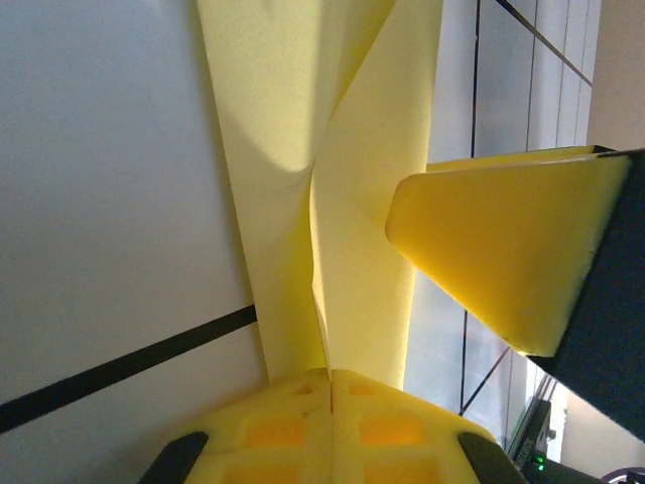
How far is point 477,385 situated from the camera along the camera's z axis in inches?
8.72

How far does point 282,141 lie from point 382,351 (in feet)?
0.203

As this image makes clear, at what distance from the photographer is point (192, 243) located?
71mm

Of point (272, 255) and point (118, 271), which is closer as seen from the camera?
point (118, 271)

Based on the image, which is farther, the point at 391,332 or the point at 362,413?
the point at 391,332

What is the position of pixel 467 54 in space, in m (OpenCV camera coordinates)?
(0.059, -0.076, 0.160)

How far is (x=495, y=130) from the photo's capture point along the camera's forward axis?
0.198 meters

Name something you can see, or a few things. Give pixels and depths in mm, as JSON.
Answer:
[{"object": "paper", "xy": [302, 121], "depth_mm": 85}]

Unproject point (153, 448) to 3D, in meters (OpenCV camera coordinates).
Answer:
(-0.029, 0.036, 0.070)

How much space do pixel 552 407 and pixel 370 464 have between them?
0.543 metres

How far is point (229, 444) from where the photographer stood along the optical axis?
6.2 cm

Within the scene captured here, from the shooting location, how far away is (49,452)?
0.057 m

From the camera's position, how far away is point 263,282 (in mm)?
85

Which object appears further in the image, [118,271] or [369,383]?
[369,383]

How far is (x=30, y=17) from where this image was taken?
5.0cm

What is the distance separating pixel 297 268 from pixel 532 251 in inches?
1.87

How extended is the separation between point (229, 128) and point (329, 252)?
0.119ft

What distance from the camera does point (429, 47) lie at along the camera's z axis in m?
0.107
